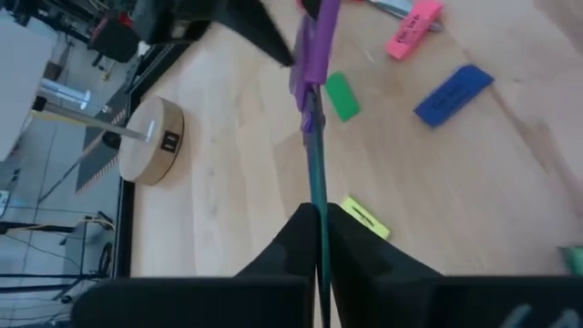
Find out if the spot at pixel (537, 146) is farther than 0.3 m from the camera No.
